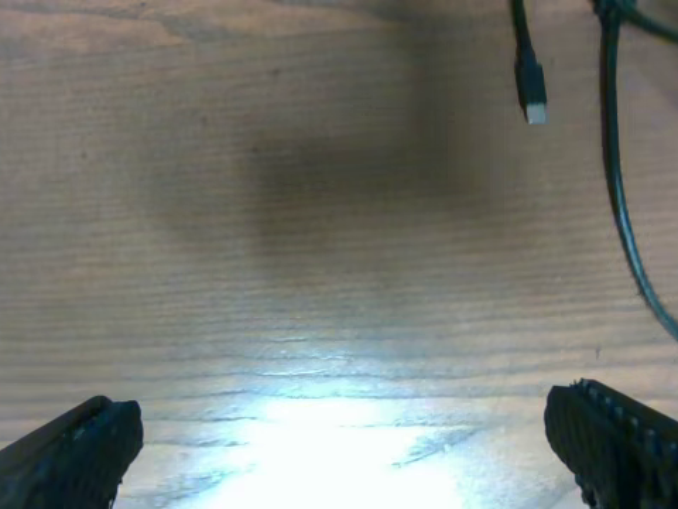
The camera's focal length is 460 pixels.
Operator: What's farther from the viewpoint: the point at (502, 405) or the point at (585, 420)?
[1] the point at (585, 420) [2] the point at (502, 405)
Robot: 2
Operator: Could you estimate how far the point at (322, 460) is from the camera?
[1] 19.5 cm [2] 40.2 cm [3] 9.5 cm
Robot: 1
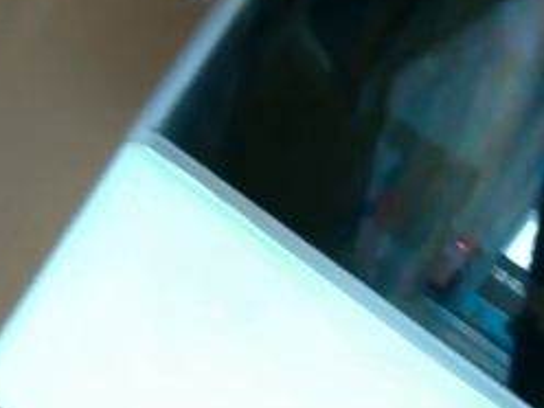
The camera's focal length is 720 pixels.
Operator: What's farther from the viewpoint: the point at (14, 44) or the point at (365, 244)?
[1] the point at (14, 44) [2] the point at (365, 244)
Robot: 2
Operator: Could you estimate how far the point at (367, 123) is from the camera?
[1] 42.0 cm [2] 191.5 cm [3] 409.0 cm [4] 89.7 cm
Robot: 4
